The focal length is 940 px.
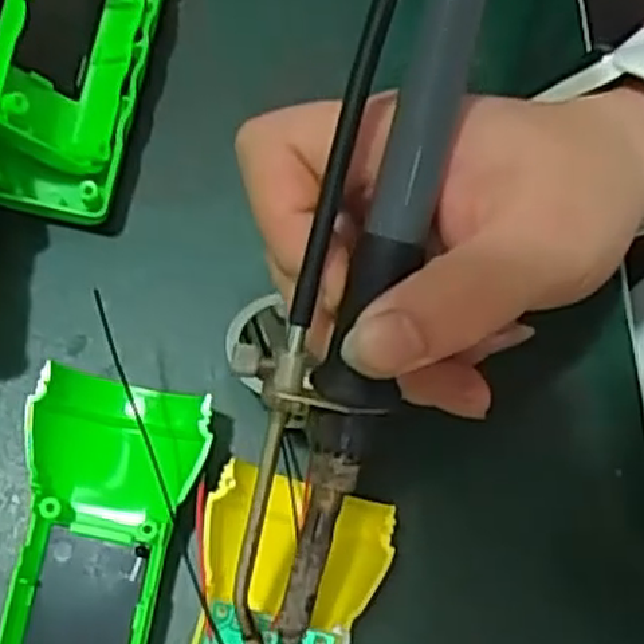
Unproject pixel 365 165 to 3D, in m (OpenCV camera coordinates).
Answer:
(0.010, -0.037, 0.228)

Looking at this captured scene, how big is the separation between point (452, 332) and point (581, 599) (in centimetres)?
11.9

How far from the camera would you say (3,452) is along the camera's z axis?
0.284m

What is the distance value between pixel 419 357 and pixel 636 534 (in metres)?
0.121

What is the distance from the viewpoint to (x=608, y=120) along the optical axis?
10.31 inches

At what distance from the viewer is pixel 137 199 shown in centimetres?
31.0

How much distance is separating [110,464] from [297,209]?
0.113 metres

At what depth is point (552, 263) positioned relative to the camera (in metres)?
0.219

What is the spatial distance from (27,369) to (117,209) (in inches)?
2.32

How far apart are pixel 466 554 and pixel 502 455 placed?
1.30 inches

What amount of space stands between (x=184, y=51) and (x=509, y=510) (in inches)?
7.38

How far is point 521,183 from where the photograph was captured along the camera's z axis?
232 mm

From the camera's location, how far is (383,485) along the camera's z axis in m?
0.284

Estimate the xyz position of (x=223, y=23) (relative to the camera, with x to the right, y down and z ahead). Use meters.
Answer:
(-0.035, -0.105, 0.342)

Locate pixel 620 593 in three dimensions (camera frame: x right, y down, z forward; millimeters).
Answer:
(91, 83, 286)

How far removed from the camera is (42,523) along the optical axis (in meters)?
0.261

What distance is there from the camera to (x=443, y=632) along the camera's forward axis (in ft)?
0.902

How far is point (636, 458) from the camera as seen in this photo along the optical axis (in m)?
0.297
